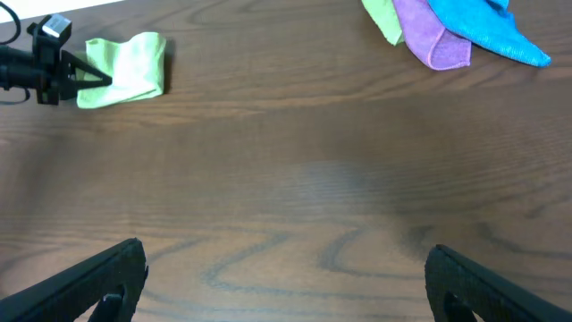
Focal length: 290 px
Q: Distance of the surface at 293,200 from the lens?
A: 36.0 centimeters.
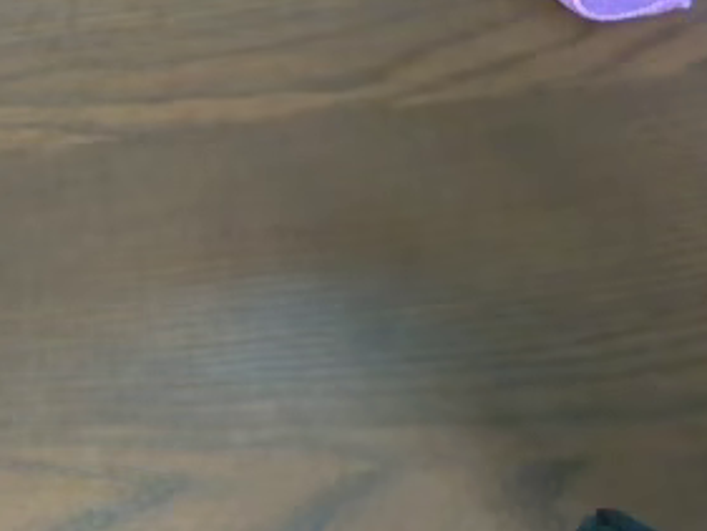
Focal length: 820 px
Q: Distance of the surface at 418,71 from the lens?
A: 43.3 centimeters.
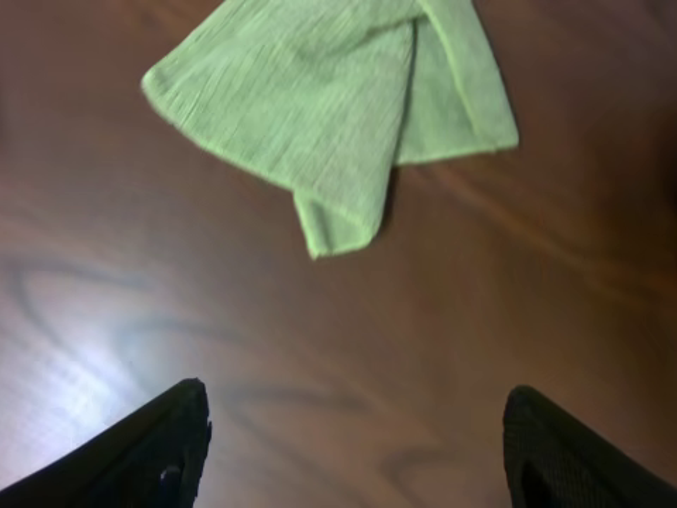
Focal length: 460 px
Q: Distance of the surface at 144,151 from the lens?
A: 36.6 centimeters.
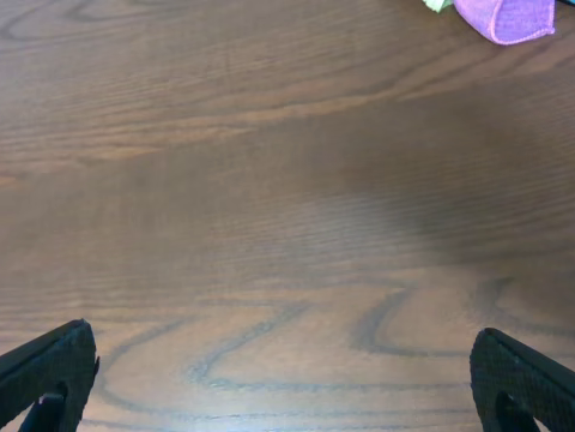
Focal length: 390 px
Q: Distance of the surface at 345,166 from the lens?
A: 36.1 centimeters.
